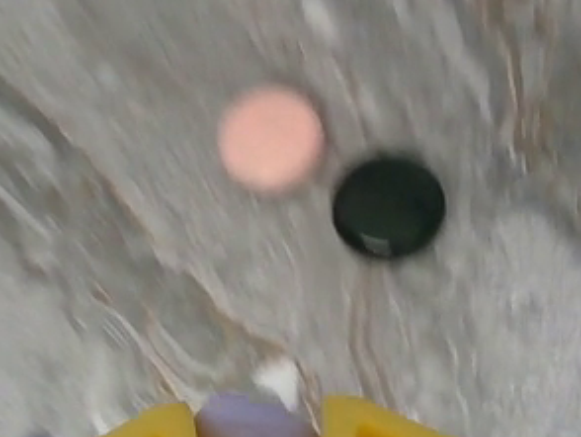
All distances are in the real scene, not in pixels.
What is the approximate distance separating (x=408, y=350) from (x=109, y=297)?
138 mm

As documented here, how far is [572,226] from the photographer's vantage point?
1.102 feet

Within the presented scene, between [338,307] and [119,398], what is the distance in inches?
4.14

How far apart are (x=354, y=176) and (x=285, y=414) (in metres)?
0.253

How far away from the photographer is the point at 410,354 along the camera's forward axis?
331mm

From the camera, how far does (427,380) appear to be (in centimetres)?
32.7

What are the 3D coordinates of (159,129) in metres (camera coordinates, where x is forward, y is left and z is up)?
(0.383, 0.066, 0.045)

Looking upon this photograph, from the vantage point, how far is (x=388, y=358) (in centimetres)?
33.2

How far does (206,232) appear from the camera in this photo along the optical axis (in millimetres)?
362

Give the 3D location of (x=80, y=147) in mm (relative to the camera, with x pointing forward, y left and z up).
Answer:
(387, 107, 36)

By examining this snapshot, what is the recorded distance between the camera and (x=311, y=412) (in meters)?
0.331

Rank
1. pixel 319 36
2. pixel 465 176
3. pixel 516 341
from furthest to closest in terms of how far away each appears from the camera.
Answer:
pixel 319 36
pixel 465 176
pixel 516 341

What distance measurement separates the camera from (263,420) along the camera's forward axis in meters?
0.089

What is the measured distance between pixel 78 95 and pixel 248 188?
0.109m

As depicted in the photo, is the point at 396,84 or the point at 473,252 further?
the point at 396,84

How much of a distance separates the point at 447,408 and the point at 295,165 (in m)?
0.120

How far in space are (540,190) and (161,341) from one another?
0.592 ft

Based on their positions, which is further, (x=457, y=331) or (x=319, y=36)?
(x=319, y=36)

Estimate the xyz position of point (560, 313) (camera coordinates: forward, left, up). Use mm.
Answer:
(326, -110, -38)

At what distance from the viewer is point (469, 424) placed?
32.0 cm

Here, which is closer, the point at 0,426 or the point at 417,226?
the point at 417,226

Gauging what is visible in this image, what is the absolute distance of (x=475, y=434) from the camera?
31.8 centimetres

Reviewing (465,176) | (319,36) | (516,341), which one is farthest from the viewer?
(319,36)
